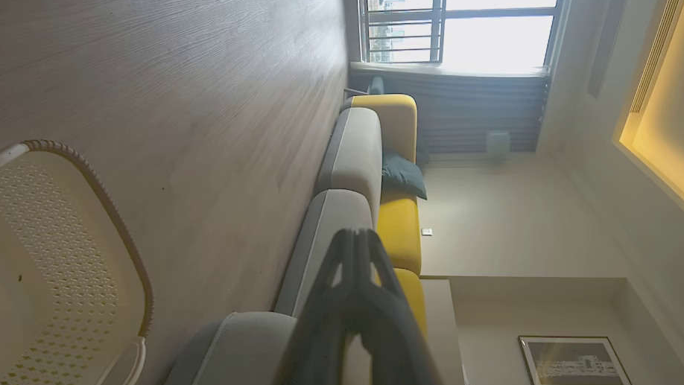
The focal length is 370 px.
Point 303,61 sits 190.1 cm from the camera.
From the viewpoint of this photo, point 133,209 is 69.5 cm away.
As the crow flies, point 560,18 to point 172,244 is 386.0 cm.
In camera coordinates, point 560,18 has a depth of 325.6 cm.
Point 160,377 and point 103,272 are 38.6 cm apart.
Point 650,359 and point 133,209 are 281.7 cm apart.
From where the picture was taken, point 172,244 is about 81.2 cm away.
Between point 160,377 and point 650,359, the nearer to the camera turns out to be point 160,377.
